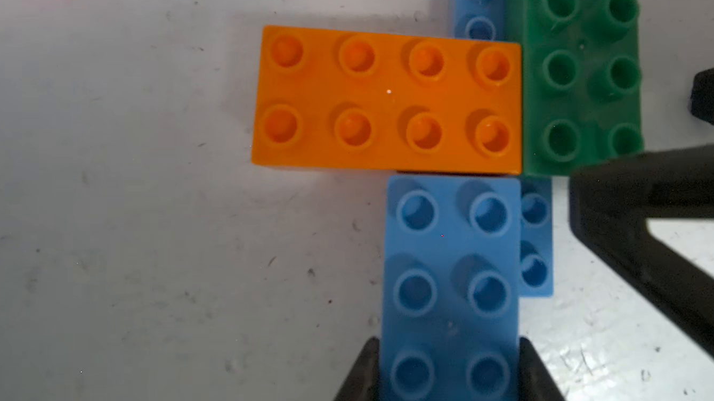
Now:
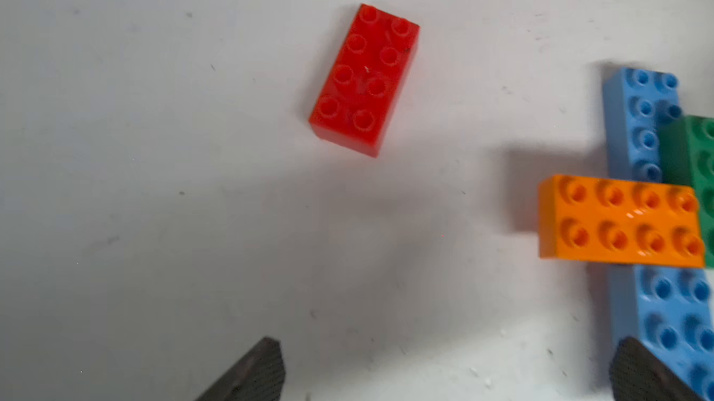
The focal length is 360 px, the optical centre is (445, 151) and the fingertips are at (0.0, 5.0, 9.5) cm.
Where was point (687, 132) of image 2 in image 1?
out of view
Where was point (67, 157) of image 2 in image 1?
out of view
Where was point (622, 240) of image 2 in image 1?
[362, 133]
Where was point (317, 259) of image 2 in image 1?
out of view
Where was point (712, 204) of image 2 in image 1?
[541, 68]
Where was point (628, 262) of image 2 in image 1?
[376, 170]
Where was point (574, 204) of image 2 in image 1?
[280, 72]
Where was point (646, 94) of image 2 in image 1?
out of view
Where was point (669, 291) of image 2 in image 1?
[432, 214]
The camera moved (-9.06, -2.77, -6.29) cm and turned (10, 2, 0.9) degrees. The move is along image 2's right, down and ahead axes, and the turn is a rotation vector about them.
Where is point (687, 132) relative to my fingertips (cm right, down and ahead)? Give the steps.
Match in image 1: out of view, so can't triangulate
Estimated depth ≈ 16.4 cm
Right of the camera = (x − centre x) × depth ÷ focal length = (687 − 445) × 16.4 ÷ 360 = 11.0 cm
Down from the camera = (y − centre y) × depth ÷ focal length = (132 − 151) × 16.4 ÷ 360 = -0.9 cm
Offset = (right, down, depth) − fingertips = (11.0, -0.9, 16.4) − (0.0, 5.0, 9.5) = (11.0, -5.9, 6.9) cm
If I closed now, would that point be between the fingertips? no
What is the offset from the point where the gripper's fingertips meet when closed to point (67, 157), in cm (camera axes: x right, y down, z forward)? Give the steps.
Match in image 1: out of view, so can't triangulate
Estimated depth ≈ 15.8 cm
Right of the camera = (x − centre x) × depth ÷ focal length = (67 − 445) × 15.8 ÷ 360 = -16.6 cm
Down from the camera = (y − centre y) × depth ÷ focal length = (157 − 151) × 15.8 ÷ 360 = 0.3 cm
Offset = (right, down, depth) − fingertips = (-16.6, 0.3, 15.8) − (0.0, 5.0, 9.5) = (-16.6, -4.7, 6.3) cm
If I closed now, would that point be between the fingertips? no
